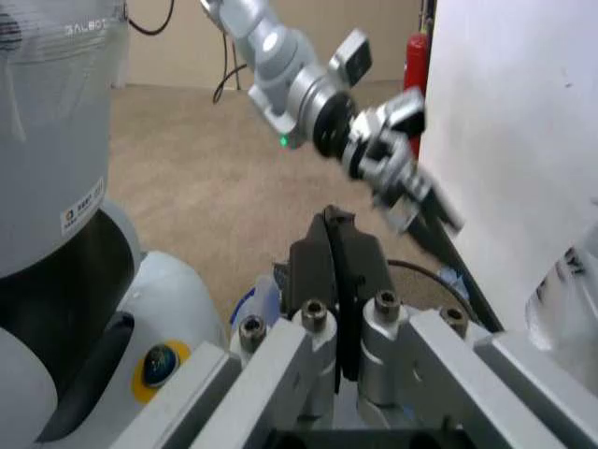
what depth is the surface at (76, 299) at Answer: approximately 14.1 in
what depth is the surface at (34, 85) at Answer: approximately 8.9 in
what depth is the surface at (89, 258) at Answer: approximately 15.1 in
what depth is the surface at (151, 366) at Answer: approximately 16.8 in
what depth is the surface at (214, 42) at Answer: approximately 91.4 in
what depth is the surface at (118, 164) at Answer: approximately 62.7 in
